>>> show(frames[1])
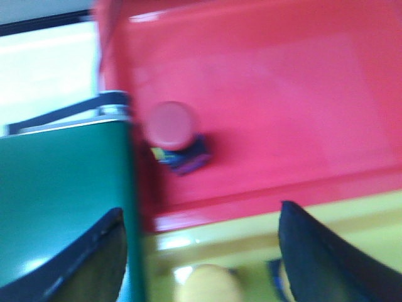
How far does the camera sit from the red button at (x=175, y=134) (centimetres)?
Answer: 21.8 centimetres.
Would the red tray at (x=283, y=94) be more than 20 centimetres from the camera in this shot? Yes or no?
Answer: Yes.
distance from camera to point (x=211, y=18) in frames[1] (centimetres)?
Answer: 34.9 centimetres.
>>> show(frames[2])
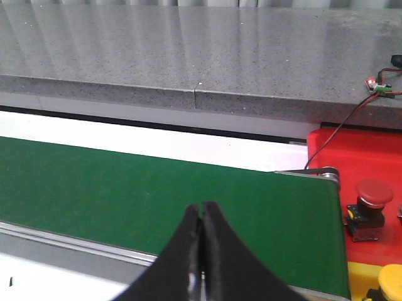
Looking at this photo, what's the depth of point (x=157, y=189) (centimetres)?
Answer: 38.6 centimetres.
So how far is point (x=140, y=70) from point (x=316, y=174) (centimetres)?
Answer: 40.5 centimetres.
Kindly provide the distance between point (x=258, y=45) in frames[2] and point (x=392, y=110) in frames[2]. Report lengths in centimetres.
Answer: 34.2 centimetres.
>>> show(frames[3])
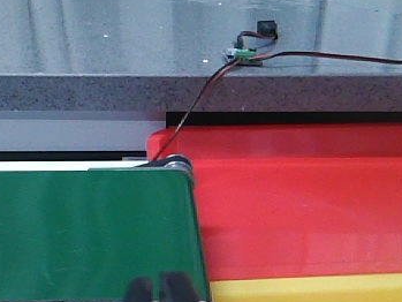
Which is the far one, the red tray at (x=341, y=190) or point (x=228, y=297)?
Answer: The red tray at (x=341, y=190).
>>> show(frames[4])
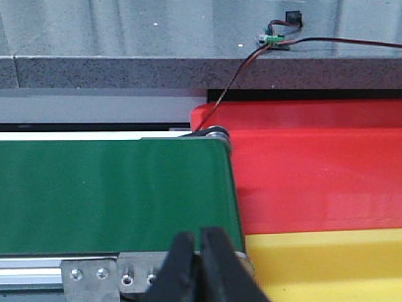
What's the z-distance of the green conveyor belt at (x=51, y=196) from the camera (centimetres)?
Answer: 34.2 centimetres.
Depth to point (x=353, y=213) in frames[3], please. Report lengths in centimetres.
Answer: 51.5 centimetres.
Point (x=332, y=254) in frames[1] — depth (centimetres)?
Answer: 7.7 centimetres.
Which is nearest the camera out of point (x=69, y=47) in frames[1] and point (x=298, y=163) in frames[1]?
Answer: Point (x=298, y=163) in frames[1].
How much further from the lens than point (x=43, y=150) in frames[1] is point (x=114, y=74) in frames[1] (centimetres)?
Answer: 7.1 centimetres.
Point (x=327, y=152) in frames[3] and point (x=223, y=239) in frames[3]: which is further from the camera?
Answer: Point (x=327, y=152) in frames[3].
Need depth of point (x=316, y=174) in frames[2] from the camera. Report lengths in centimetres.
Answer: 39.4 centimetres.
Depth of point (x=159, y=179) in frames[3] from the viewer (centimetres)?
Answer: 40.8 centimetres.
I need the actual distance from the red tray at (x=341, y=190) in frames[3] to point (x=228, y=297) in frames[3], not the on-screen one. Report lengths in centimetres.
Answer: 23.4 centimetres.
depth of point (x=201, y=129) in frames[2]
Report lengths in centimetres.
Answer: 60.6 centimetres.
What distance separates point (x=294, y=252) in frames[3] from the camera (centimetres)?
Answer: 45.2 centimetres.
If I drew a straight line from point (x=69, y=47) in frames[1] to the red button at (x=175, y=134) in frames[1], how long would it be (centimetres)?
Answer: 21.1 centimetres.
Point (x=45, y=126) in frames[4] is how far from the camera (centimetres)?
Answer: 60.6 centimetres.
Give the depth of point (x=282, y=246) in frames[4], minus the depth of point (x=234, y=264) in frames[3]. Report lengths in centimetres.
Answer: -7.6 centimetres.
